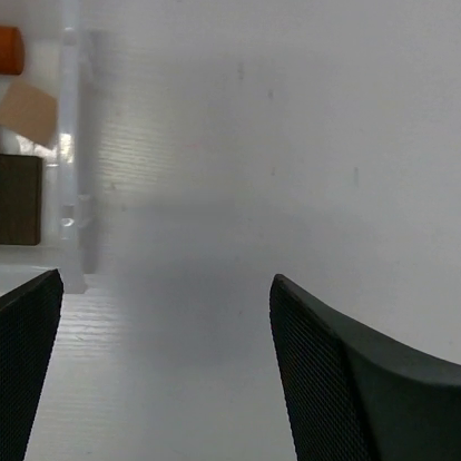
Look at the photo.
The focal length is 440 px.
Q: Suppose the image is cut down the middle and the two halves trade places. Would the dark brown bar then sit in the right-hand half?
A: yes
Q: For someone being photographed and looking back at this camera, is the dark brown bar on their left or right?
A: right
